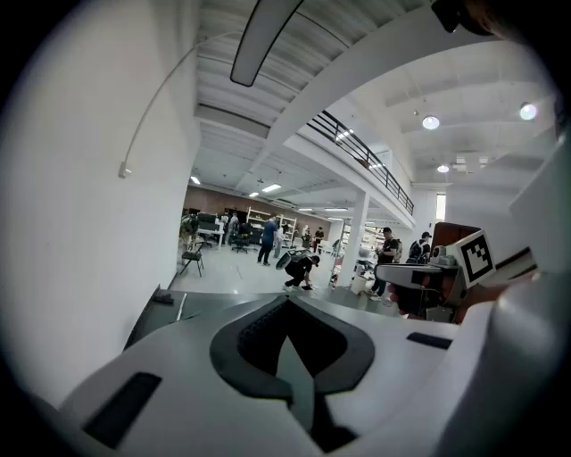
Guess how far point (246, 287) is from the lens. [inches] about 108.5 in
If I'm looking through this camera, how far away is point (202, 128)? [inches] about 75.2 in
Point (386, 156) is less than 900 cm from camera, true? yep
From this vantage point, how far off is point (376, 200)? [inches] about 130.6 in
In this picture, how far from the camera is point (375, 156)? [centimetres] about 329.8 cm
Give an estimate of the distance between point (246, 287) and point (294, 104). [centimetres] about 327.2 cm
